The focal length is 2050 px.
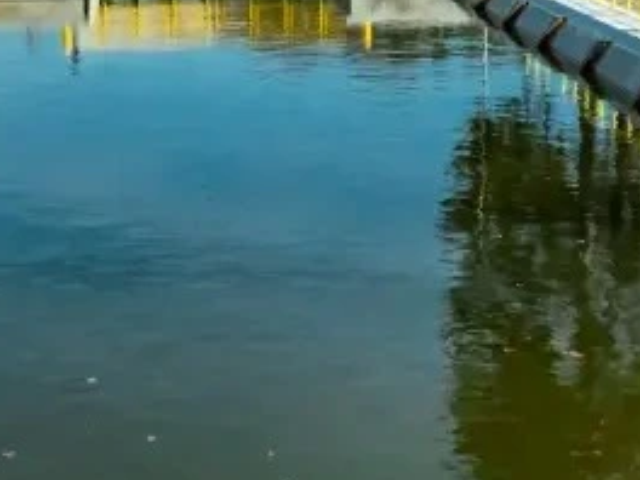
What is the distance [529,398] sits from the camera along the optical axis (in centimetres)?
1539

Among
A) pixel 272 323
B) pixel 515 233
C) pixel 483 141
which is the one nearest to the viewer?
pixel 272 323

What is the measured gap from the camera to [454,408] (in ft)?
49.2

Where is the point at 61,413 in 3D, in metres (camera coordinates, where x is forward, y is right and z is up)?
(14.59, -1.84, -1.24)

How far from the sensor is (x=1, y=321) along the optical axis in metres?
17.3

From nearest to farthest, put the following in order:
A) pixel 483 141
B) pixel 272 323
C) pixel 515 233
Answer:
pixel 272 323 → pixel 515 233 → pixel 483 141

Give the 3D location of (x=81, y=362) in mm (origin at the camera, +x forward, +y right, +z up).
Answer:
(15994, -1866, -959)

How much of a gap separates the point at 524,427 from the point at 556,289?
4626mm

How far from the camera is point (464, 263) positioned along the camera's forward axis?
792 inches

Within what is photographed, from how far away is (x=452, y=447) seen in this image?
14072 millimetres

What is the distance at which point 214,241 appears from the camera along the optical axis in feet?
68.4

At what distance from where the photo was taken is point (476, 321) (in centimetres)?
1771

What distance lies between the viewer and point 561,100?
107 ft

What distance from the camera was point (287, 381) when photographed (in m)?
15.5

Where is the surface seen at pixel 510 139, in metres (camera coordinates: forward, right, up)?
(28.53, 2.60, 1.38)

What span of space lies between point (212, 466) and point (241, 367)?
2552mm

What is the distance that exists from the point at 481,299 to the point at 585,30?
66.3 feet

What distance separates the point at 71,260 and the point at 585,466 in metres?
7.45

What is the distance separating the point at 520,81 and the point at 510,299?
17109 mm

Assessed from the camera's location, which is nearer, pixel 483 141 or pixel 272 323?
pixel 272 323

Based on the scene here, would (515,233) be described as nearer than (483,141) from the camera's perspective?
Yes

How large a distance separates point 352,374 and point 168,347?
1.63 metres
